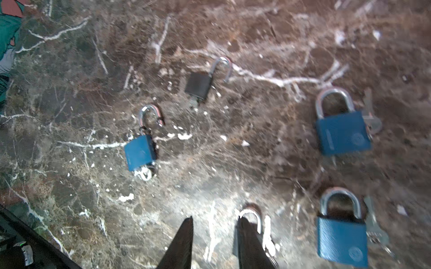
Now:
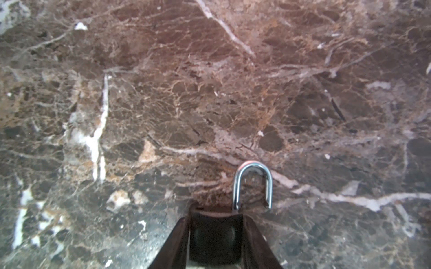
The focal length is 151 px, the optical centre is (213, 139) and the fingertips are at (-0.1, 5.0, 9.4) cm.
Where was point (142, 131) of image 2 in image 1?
[177, 41]
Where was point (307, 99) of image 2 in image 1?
[257, 25]
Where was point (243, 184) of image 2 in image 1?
[215, 68]
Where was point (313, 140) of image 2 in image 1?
[255, 47]
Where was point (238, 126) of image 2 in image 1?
[219, 40]
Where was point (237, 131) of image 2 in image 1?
[218, 42]
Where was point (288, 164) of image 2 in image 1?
[239, 59]
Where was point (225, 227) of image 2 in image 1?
[202, 80]
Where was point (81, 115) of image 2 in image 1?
[155, 35]
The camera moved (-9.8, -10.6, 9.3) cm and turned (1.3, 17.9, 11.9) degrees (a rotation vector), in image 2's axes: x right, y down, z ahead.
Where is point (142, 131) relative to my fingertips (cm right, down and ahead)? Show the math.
Same point in image 1: (177, 41)
Lens distortion: small, but non-square pixels can throw off triangulation
Estimated depth: about 10.6 cm
Right of the camera = (x - centre x) * depth / focal length = (142 - 213) * 10.6 / 151 = -5.0 cm
Down from the camera = (y - centre y) * depth / focal length = (131 - 139) * 10.6 / 151 = -0.6 cm
Offset = (right, down, depth) - fingertips = (-5.0, -0.6, 10.6) - (-0.1, 5.0, 9.4) = (-4.9, -5.6, 1.2) cm
Between the fingers? no
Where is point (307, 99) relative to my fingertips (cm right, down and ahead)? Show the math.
Same point in image 1: (257, 25)
Lens distortion: small
Corrected for the turn = (257, 25) rotated by (-1.3, -17.9, -11.9) degrees = (186, 31)
Parallax in x = 186 - 307 = -121 px
Pixels from centre = 186 - 213 = -27 px
Depth = (focal length * move right - pixels from centre * move ahead) / parallax = (151 * (-9.8) - (-27) * 9.3) / (-121) = (-1479.8 - (-251.1)) / (-121) = -1228.7 / (-121) = 10.2 cm
Right of the camera = (x - centre x) * depth / focal length = (307 - 213) * 10.2 / 151 = 6.3 cm
Down from the camera = (y - centre y) * depth / focal length = (99 - 139) * 10.2 / 151 = -2.7 cm
Offset = (right, down, depth) - fingertips = (6.3, -2.7, 10.2) - (-0.1, 5.0, 9.4) = (6.4, -7.7, 0.8) cm
Between the fingers? no
